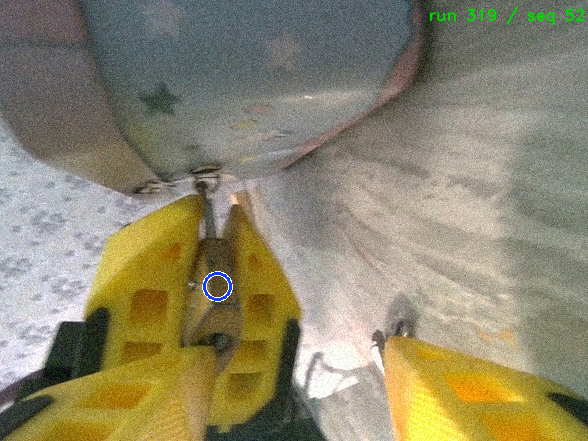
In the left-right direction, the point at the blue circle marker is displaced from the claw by two centimetres to the left.
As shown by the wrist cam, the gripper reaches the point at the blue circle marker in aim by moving up.
